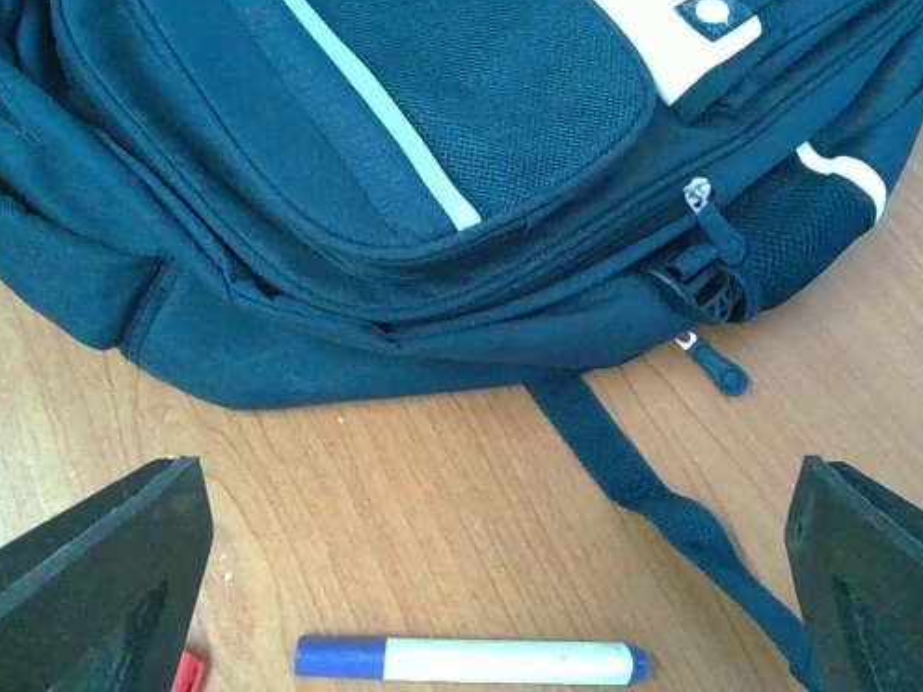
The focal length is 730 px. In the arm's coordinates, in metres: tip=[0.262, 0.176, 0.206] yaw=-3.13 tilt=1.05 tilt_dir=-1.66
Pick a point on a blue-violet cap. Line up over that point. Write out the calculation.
Blue-violet cap: at (339, 657)
Going straight down, the gripper lands at: (403, 641)
Offset right in the image ≈ -0.021 m
Offset up in the image ≈ -0.006 m
Image right, in the arm's axes = (cos(yaw), sin(yaw)) = (cos(-3.13), sin(-3.13)) = (-1.000, -0.012)
Image up, in the arm's axes = (-sin(yaw), cos(yaw)) = (0.012, -1.000)
Move = offset right × image right + offset up × image up = -0.021 × (-1.000, -0.012) + (-0.006) × (0.012, -1.000) = (0.021, 0.006) m
Goal = tip + move = (0.262, 0.176) + (0.021, 0.006) = (0.283, 0.182) m
Distance to move = √(0.021² + 0.006²) = 0.022 m
Lined up already (within 0.02 m)? 0.022 ≥ 0.02, so no
